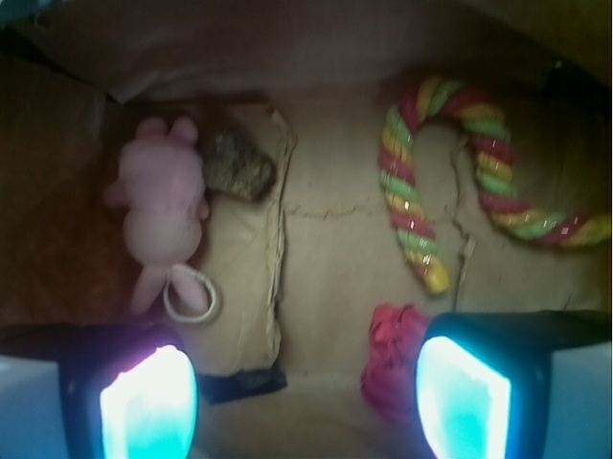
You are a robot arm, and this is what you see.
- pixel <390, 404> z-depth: 138 mm
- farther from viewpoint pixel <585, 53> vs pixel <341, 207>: pixel <341, 207>
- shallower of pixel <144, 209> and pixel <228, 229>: pixel <144, 209>
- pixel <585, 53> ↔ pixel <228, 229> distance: 178 mm
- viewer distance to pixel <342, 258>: 172 mm
